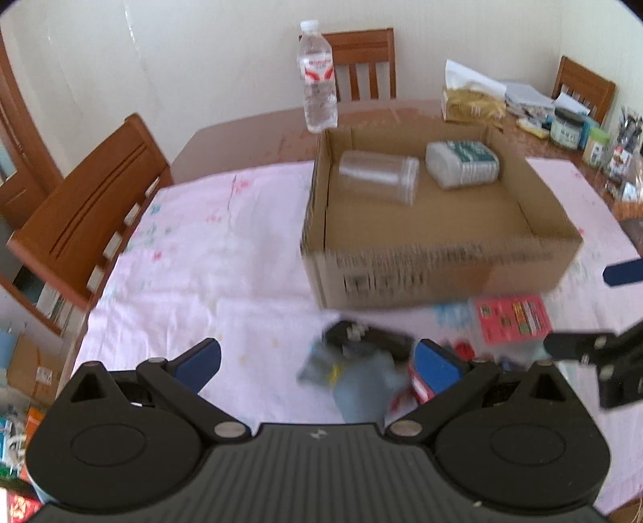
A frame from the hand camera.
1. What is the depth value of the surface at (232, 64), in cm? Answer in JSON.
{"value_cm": 104.4}
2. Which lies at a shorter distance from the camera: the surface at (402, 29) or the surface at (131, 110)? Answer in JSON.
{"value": "surface at (402, 29)"}
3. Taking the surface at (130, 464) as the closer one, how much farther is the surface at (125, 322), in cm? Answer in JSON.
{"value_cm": 24.9}
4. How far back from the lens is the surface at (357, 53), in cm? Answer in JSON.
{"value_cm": 97.1}
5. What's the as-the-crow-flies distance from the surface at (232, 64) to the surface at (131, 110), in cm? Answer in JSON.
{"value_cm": 58.9}
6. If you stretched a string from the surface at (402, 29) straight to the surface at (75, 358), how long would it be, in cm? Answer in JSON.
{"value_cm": 145.6}
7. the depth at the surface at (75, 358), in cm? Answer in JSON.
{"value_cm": 26.8}
